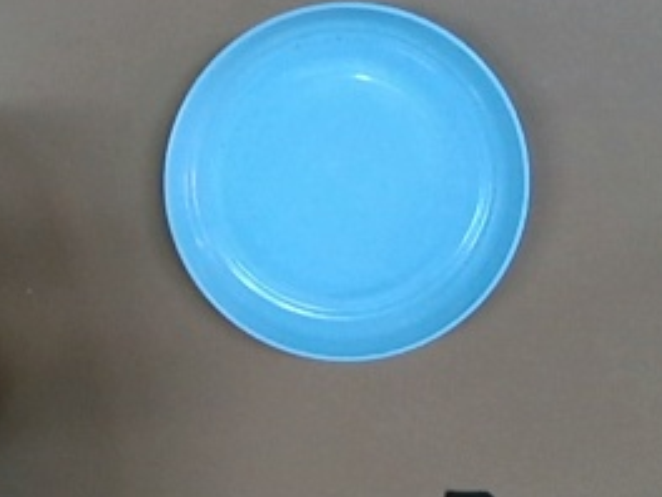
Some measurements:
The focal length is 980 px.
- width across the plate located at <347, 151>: 19.9 centimeters
